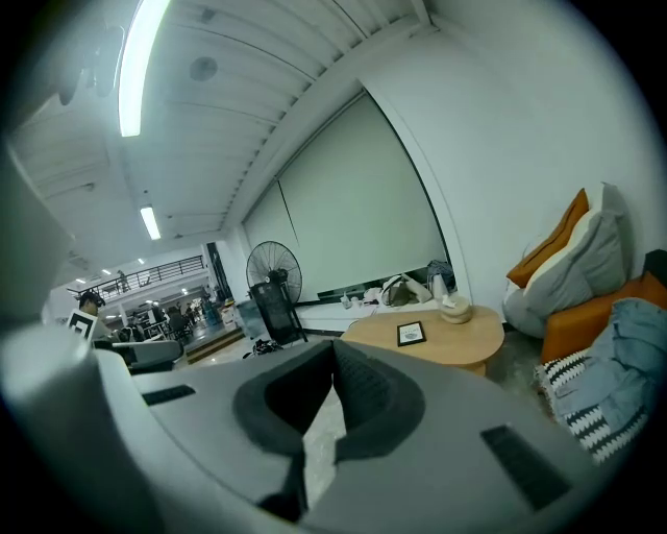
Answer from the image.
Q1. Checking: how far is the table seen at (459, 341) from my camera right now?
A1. 0.57 metres

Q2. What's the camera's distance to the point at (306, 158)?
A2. 1.82 metres

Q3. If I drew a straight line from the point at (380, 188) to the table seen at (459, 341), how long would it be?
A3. 1.40 metres

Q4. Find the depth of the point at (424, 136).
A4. 0.88 metres

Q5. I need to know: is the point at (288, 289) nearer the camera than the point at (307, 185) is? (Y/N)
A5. Y

